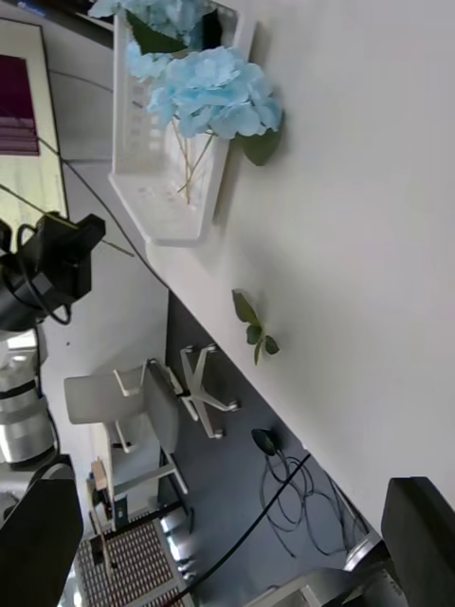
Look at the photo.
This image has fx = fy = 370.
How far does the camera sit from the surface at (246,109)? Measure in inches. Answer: roughly 17.3 inches
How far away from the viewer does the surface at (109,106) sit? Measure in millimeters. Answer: roughly 1967 millimeters
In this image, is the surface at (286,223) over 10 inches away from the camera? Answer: yes
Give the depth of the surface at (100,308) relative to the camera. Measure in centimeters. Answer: roughly 266.2 centimeters
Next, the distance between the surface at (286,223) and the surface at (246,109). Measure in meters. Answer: roughly 0.147 meters
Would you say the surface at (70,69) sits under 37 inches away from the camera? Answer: no
